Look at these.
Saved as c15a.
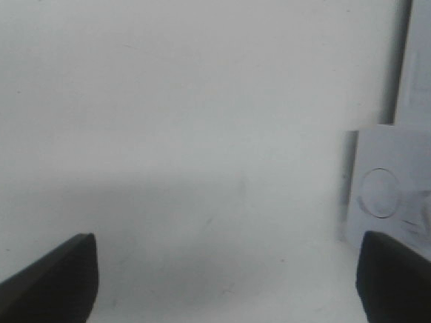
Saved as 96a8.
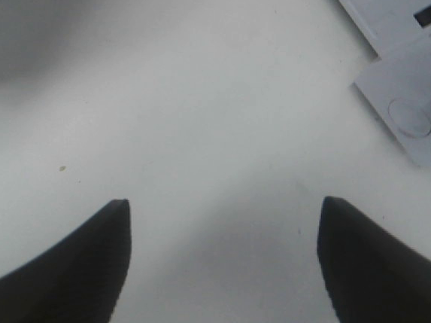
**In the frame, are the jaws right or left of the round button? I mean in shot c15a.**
left

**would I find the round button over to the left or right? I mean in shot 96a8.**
right

